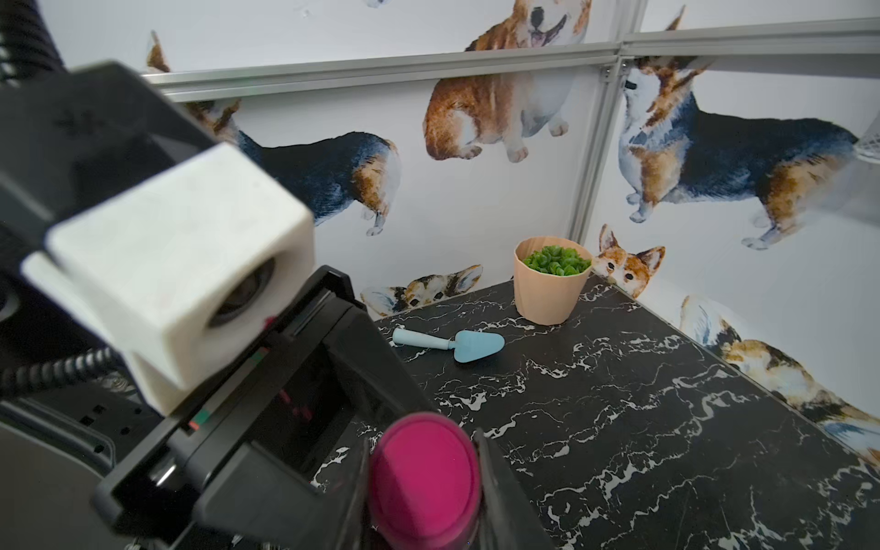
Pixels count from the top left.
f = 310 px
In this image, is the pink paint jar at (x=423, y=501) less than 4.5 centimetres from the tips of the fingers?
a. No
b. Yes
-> b
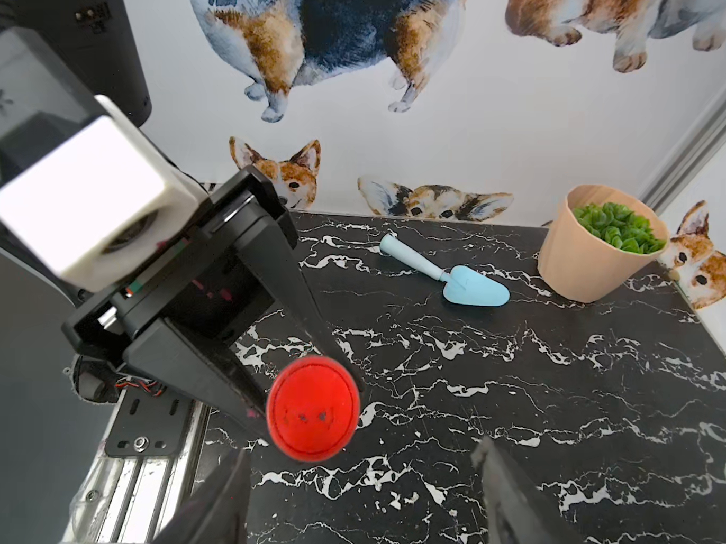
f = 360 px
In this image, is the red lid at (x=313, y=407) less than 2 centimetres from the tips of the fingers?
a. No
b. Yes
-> a
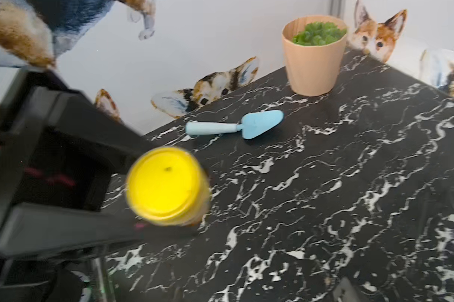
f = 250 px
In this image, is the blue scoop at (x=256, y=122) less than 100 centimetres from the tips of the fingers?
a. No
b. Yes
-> b
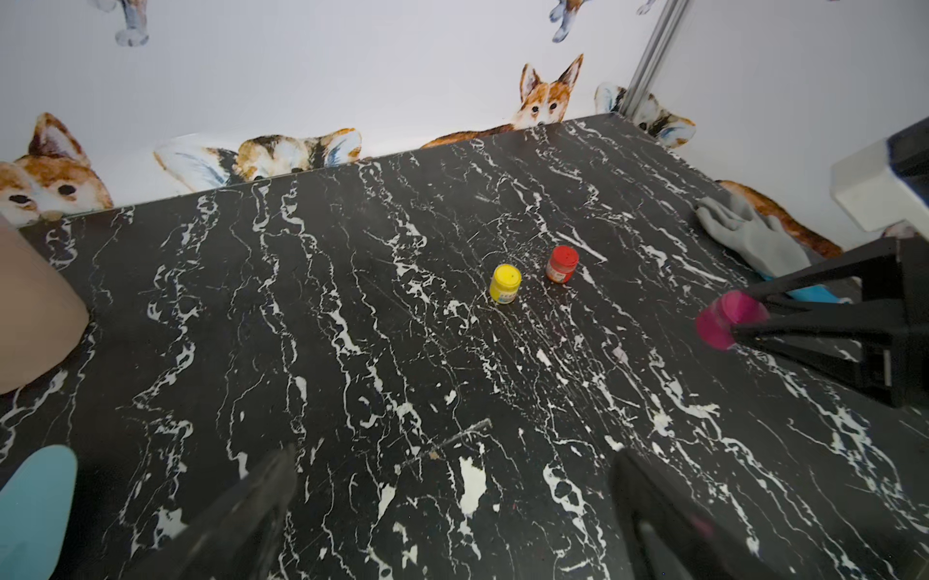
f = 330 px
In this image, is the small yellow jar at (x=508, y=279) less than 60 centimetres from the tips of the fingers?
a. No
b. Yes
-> b
